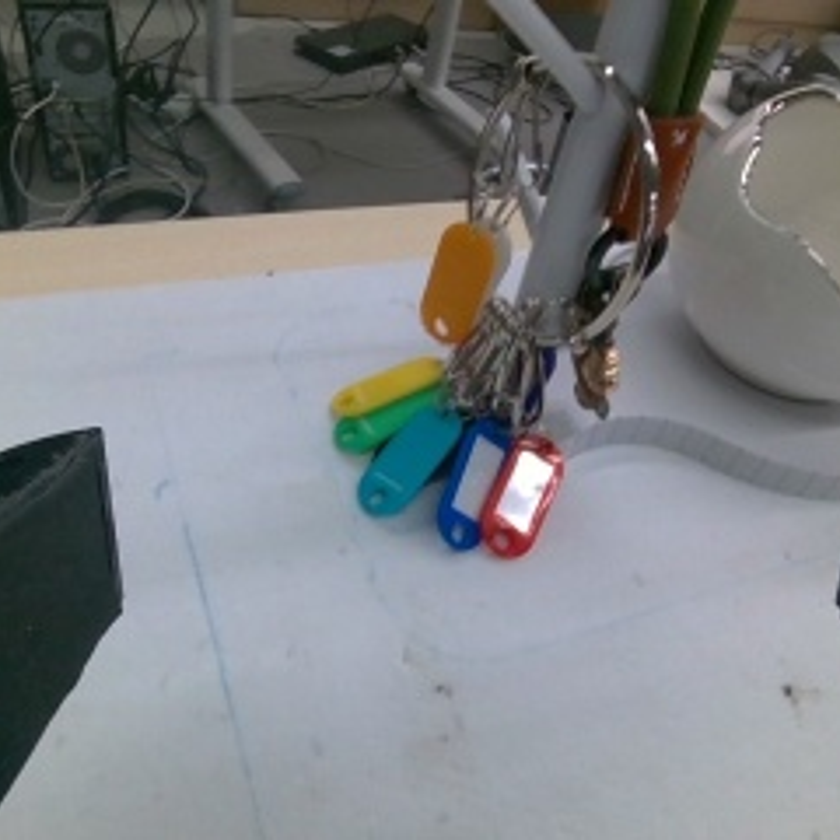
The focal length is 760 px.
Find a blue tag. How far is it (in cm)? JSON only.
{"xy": [411, 456], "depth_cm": 27.3}
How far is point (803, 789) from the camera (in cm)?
22.4
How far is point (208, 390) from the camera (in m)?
0.30
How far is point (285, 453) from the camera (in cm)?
28.4
